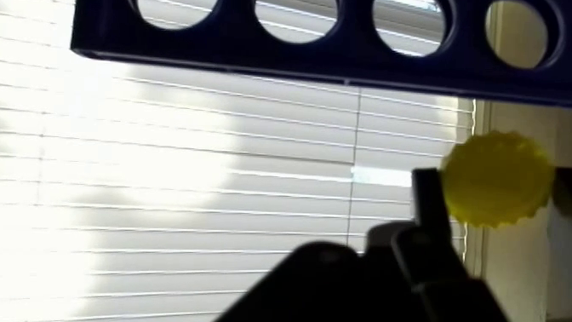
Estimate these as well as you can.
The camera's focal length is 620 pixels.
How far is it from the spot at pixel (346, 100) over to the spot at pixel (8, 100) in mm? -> 342 mm
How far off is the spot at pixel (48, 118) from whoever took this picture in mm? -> It's about 621 mm away.
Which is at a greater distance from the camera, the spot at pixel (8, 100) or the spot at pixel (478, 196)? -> The farther one is the spot at pixel (8, 100).
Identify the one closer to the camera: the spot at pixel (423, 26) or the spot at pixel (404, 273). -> Should be the spot at pixel (404, 273).
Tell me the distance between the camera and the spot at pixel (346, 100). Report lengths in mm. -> Roughly 735 mm.
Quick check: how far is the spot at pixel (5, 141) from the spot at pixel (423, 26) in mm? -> Somewhere around 457 mm.
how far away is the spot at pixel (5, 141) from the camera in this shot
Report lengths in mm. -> 609 mm or so.
